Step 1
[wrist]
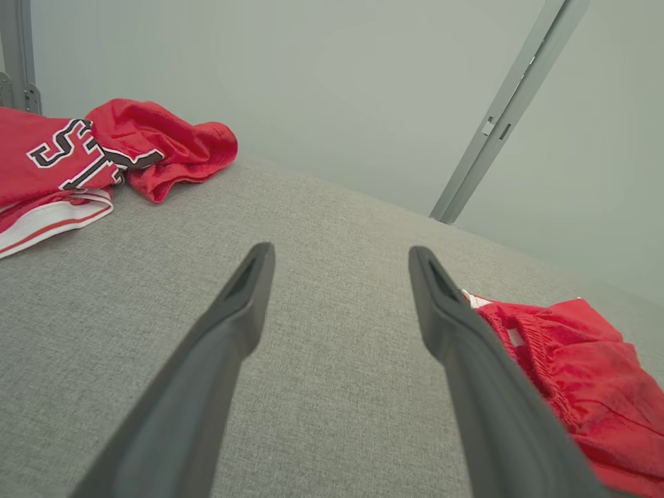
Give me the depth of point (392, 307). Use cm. 28.1 centimetres.
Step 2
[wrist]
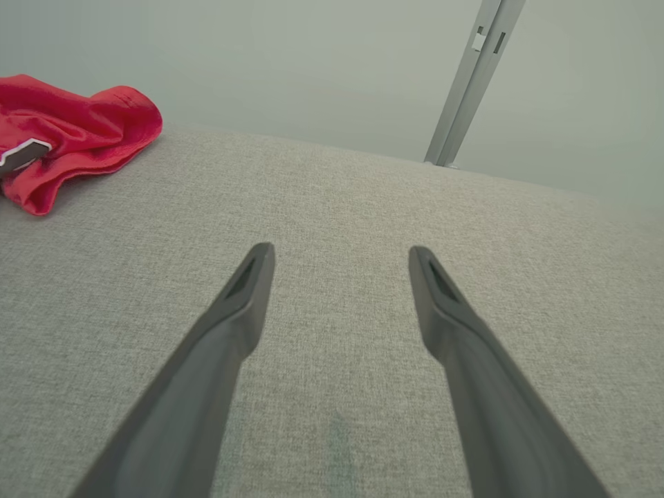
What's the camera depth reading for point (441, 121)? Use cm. 62.1 centimetres.
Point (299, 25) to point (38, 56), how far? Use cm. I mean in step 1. 45.8 centimetres.
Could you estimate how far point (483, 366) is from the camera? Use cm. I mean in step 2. 7.2 centimetres.
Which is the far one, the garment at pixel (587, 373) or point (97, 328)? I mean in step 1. The garment at pixel (587, 373).
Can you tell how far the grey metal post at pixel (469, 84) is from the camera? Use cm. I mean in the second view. 57.9 centimetres.
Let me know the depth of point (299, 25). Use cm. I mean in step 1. 52.3 centimetres.
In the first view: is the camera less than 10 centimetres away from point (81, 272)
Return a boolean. False
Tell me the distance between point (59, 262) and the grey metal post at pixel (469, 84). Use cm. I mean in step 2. 63.3 centimetres.
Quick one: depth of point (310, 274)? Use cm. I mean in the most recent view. 20.2 centimetres.
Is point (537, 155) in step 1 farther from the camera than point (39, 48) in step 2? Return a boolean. True
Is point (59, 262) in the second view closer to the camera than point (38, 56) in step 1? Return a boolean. True
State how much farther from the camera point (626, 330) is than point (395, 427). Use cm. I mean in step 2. 7.1 centimetres.
